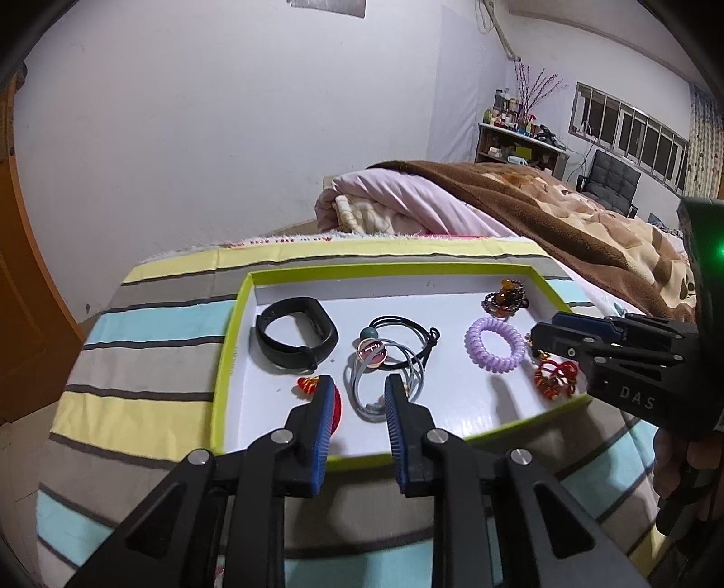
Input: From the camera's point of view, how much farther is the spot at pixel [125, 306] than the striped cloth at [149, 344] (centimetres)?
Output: 3.1 cm.
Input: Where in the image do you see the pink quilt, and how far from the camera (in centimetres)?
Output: [397, 204], 52.0 cm
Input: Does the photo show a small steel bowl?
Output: No.
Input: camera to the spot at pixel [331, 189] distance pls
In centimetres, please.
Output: 60.1 cm.
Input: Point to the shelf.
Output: [520, 145]
